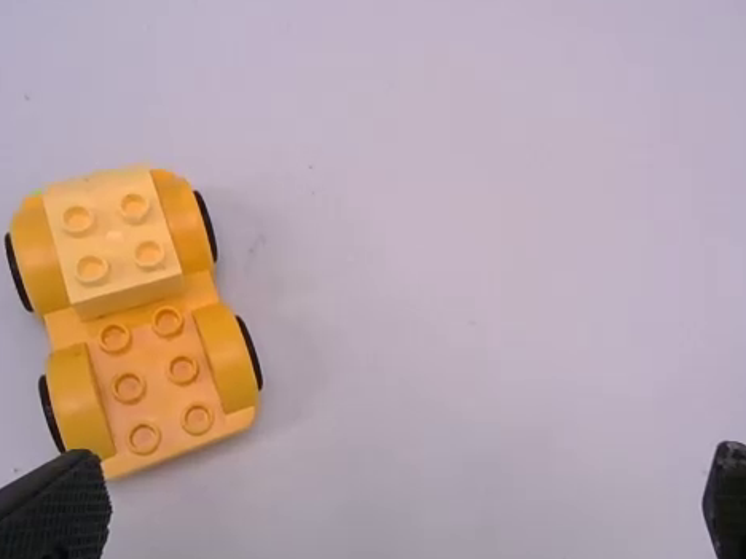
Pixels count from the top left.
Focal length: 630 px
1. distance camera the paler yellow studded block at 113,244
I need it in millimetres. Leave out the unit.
182
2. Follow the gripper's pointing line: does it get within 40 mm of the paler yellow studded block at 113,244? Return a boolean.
False
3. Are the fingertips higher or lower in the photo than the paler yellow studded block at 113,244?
Lower
